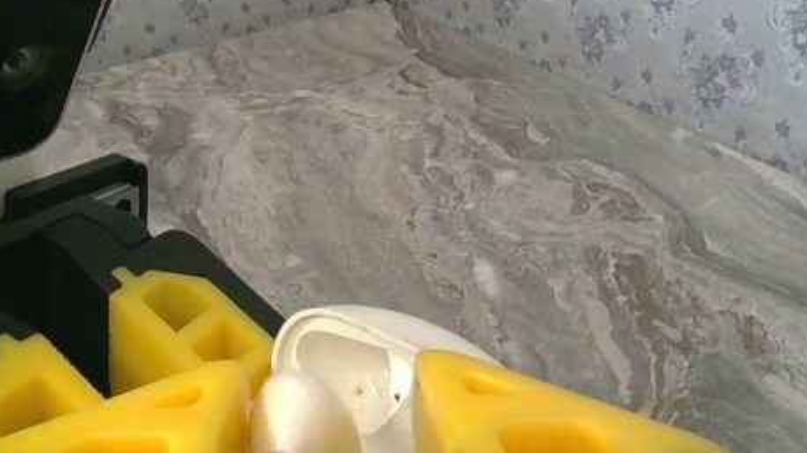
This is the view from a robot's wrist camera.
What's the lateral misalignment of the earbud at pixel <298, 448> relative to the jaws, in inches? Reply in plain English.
That's 0.2 in to the left.

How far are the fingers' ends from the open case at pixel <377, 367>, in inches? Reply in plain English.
About 0.5 in.

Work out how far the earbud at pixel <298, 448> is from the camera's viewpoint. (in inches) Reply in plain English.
Looks like 3.2 in.

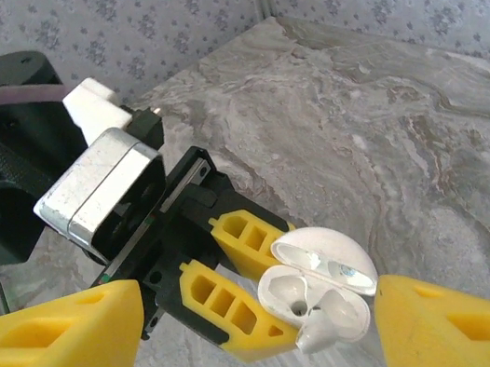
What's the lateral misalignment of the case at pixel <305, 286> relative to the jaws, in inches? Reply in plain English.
That's 0.7 in to the right.

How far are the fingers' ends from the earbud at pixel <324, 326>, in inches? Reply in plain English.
About 2.2 in.

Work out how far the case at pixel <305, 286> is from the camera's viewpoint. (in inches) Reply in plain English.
Looks like 5.7 in.

